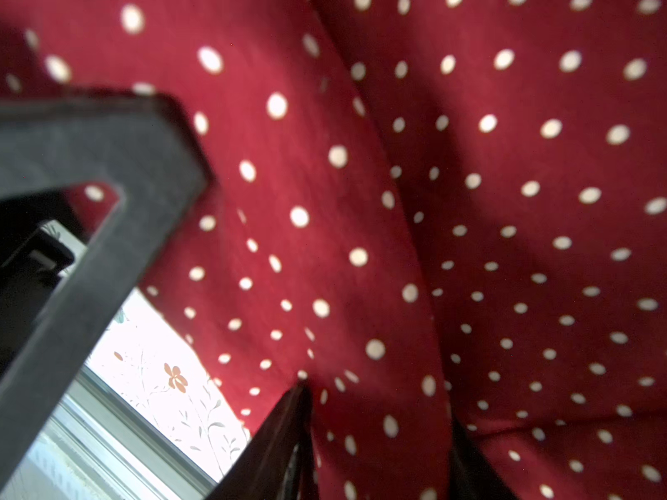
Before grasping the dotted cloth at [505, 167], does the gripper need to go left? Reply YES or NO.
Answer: NO
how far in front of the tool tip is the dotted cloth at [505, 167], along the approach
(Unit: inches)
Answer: Roughly 0.5 in.
